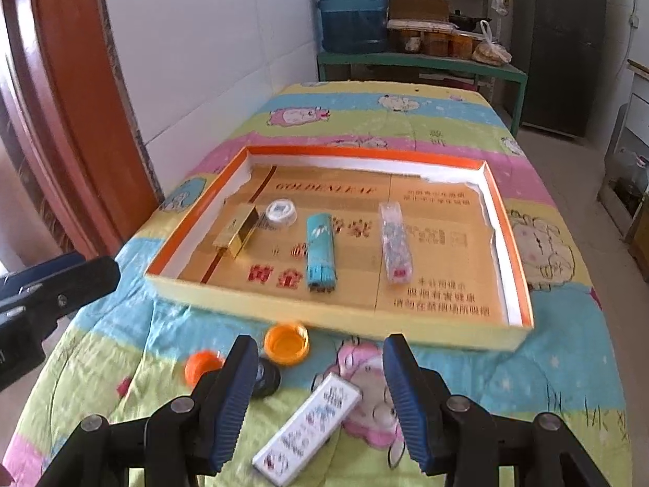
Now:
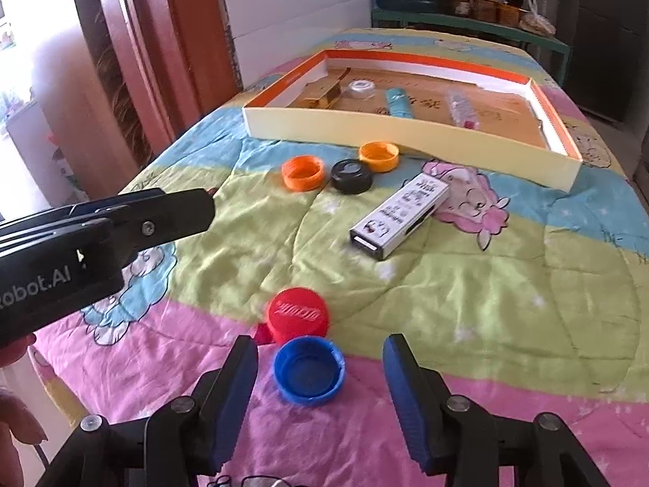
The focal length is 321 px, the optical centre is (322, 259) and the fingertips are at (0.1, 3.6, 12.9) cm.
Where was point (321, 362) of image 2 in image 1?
out of view
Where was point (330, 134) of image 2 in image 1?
[236, 309]
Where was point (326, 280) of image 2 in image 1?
out of view
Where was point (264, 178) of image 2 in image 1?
[172, 372]
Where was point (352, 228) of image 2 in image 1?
[254, 459]
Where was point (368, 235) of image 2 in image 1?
[268, 472]
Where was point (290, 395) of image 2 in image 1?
out of view
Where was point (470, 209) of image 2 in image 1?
[385, 412]
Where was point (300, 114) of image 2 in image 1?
[200, 290]
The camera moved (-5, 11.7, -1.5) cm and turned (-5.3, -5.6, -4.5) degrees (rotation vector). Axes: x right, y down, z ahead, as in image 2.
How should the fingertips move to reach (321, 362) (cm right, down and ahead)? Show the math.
In image 1: out of view, so can't triangulate
Depth ~ 13.9 cm
Right of the camera = (x - centre x) * depth / focal length = (321 - 322) * 13.9 / 321 = 0.0 cm
Down from the camera = (y - centre y) * depth / focal length = (362 - 259) * 13.9 / 321 = 4.5 cm
Offset = (right, down, depth) - fingertips = (0.0, 4.5, 13.9) - (0.1, 3.6, 12.9) = (-0.1, 0.9, 1.0) cm
Between the fingers? maybe
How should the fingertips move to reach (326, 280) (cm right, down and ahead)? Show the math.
In image 1: out of view, so can't triangulate
Depth ~ 17.4 cm
Right of the camera = (x - centre x) * depth / focal length = (326 - 322) * 17.4 / 321 = 0.2 cm
Down from the camera = (y - centre y) * depth / focal length = (280 - 259) * 17.4 / 321 = 1.1 cm
Offset = (right, down, depth) - fingertips = (0.2, 1.1, 17.4) - (0.1, 3.6, 12.9) = (0.1, -2.5, 4.5) cm
Between the fingers? no
